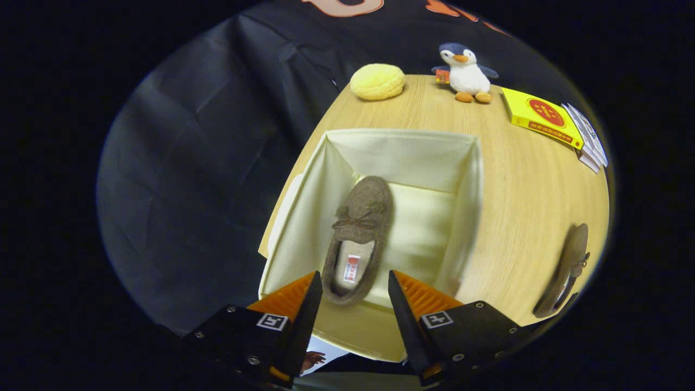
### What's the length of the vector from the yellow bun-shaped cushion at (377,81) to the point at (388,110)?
About 4.1 inches

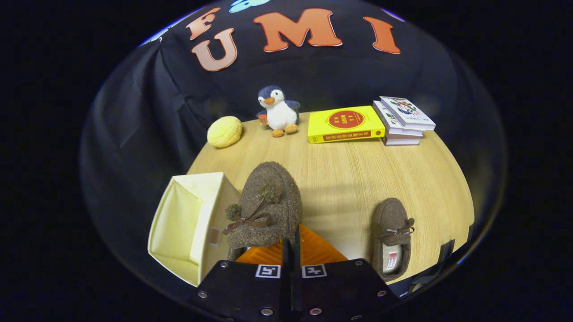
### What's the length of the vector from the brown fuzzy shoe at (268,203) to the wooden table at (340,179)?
About 11.9 inches

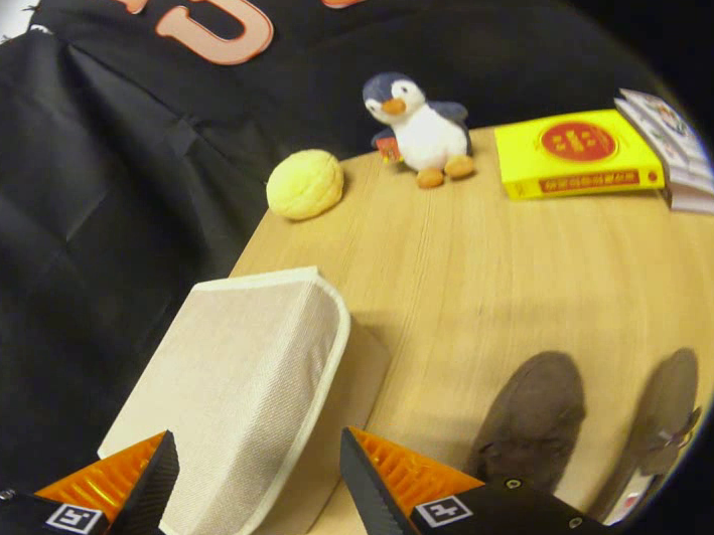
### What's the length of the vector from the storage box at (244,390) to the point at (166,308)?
About 32.4 inches

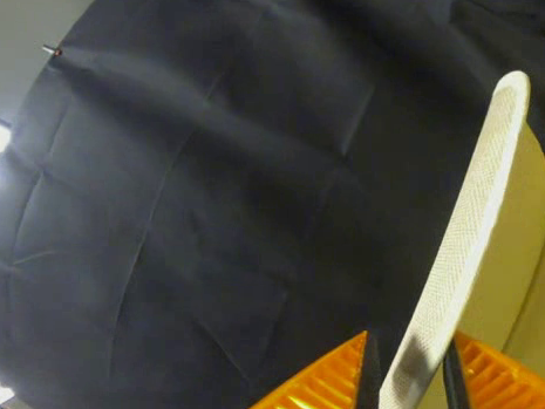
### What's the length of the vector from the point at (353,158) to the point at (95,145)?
About 26.2 inches

